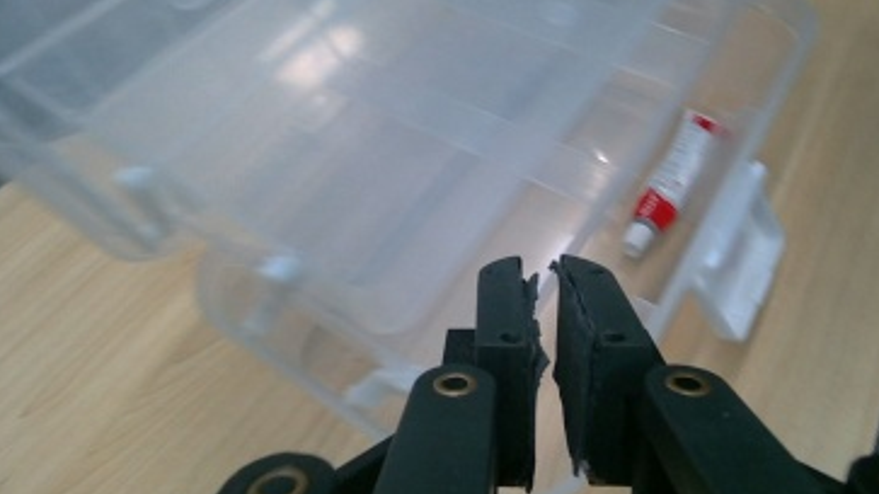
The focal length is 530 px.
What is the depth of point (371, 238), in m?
0.358
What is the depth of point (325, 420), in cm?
29.6
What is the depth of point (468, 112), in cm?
40.9
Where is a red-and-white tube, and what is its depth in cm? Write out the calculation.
Pixel: (676, 173)
Endpoints: (651, 176), (685, 195)
Size in the image = sqrt((685 - 651)^2 + (195 - 176)^2) = 39 px
Actual size: about 2.5 cm
Depth = focal length * actual size / size in the image = 530 * 2.5 / 39 = 34.0 cm
